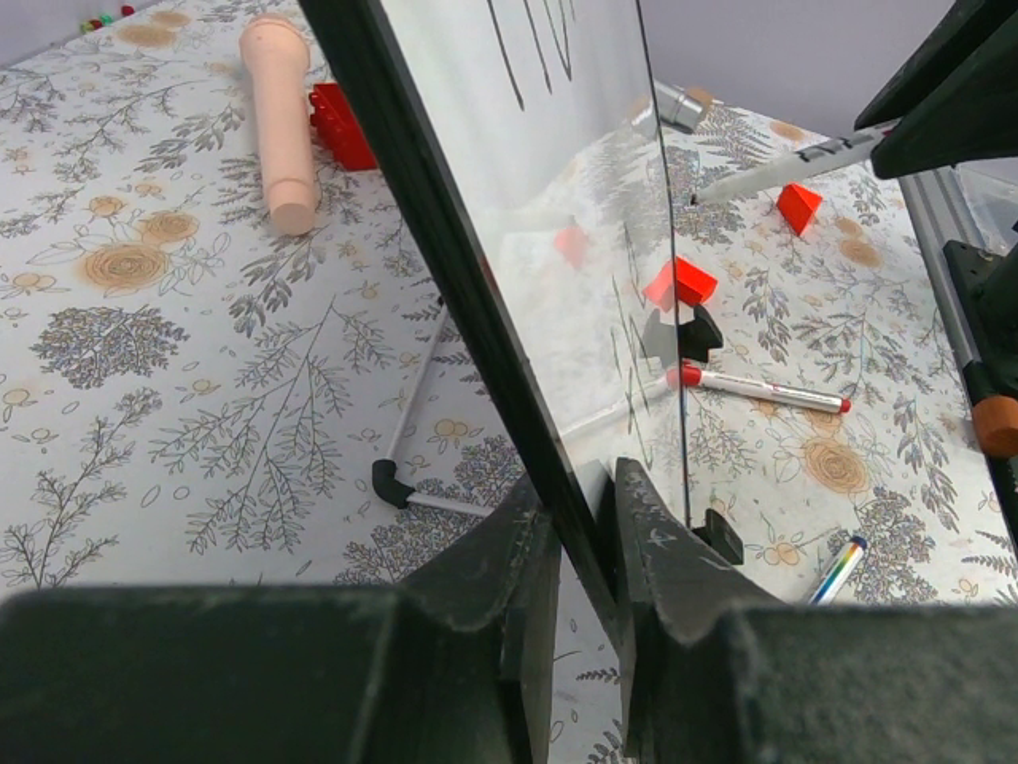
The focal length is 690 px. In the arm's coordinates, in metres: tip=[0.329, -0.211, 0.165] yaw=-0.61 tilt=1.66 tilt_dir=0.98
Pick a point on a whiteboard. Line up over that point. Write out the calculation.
Whiteboard: at (528, 67)
Where the gripper would land: (585, 475)
Offset right in the image ≈ -0.025 m
Offset up in the image ≈ 0.022 m
Image right, in the arm's axes = (cos(yaw), sin(yaw)) = (cos(-0.61), sin(-0.61)) = (0.820, -0.573)
Image up, in the arm's axes = (-sin(yaw), cos(yaw)) = (0.573, 0.820)
Move = offset right · image right + offset up · image up = -0.025 · (0.820, -0.573) + 0.022 · (0.573, 0.820) = (-0.008, 0.032) m
New position = tip + move = (0.329, -0.211) + (-0.008, 0.032) = (0.321, -0.179) m
Distance to move = √((-0.008)² + 0.032²) = 0.033 m
Already lined up (within 0.02 m)? 0.033 ≥ 0.02, so no
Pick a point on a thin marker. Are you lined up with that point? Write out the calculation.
Thin marker: at (823, 398)
Where the gripper would land: (585, 475)
Offset right in the image ≈ 0.180 m
Offset up in the image ≈ 0.208 m
Image right, in the arm's axes = (cos(yaw), sin(yaw)) = (cos(-0.61), sin(-0.61)) = (0.820, -0.573)
Image up, in the arm's axes = (-sin(yaw), cos(yaw)) = (0.573, 0.820)
Move = offset right · image right + offset up · image up = 0.180 · (0.820, -0.573) + 0.208 · (0.573, 0.820) = (0.267, 0.067) m
New position = tip + move = (0.329, -0.211) + (0.267, 0.067) = (0.596, -0.144) m
Distance to move = √(0.267² + 0.067²) = 0.275 m
Lined up (within 0.02 m)? 0.275 ≥ 0.02, so no
